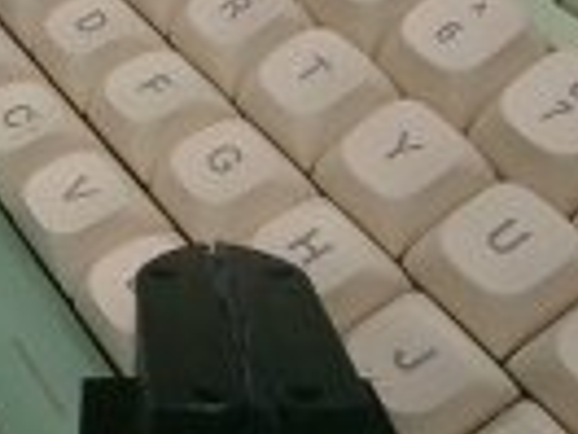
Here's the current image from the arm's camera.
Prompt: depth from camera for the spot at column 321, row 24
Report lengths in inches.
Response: 5.9 in, roughly.

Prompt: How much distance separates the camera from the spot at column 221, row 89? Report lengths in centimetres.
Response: That's 14.6 cm.

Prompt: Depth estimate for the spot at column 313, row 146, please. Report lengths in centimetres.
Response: 13.4 cm from the camera.

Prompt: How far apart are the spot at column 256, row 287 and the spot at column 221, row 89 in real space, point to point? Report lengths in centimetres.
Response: Roughly 5.9 cm.

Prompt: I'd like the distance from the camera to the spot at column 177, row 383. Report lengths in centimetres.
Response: Maybe 7.7 cm.

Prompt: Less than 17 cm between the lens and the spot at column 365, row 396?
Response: yep

